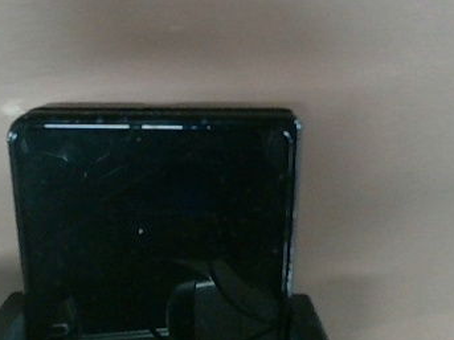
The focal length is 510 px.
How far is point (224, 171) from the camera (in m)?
0.126
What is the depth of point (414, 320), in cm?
15.4
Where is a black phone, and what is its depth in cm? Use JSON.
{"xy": [155, 211], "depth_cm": 12.8}
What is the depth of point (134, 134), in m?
0.122
